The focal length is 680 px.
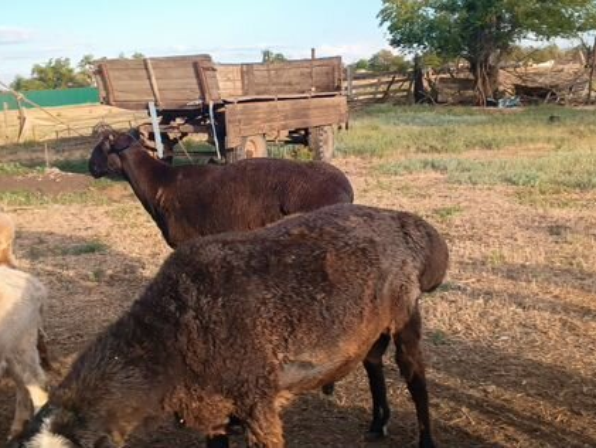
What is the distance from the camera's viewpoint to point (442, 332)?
650cm

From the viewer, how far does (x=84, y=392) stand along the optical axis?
3304mm

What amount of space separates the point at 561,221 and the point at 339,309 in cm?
742

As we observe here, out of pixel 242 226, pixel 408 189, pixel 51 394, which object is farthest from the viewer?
pixel 408 189

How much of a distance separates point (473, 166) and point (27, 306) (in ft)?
39.5

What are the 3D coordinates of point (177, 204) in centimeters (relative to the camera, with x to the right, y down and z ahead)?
(-138, -22, 774)

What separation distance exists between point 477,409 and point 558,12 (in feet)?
111

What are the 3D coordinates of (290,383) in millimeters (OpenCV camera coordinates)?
(-39, 858, 3661)

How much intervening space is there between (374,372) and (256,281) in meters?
1.53

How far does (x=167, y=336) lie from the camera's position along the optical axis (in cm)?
344

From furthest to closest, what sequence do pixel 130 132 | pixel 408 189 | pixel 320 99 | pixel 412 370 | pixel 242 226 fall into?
pixel 320 99 > pixel 408 189 > pixel 130 132 > pixel 242 226 > pixel 412 370

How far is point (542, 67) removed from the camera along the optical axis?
138ft

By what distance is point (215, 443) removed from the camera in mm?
4197

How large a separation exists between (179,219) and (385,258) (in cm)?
406

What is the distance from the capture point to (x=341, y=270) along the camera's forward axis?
3.88 metres

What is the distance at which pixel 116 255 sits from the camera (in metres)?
9.65

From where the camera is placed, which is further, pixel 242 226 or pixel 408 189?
pixel 408 189

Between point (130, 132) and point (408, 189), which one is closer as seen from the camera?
point (130, 132)

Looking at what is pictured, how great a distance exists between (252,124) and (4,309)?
9.81 metres

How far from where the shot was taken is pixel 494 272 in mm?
8082

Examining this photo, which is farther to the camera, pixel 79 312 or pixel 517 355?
pixel 79 312

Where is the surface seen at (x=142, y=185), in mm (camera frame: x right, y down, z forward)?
(-1886, -471, 8165)

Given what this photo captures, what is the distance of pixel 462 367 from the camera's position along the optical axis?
5811 millimetres
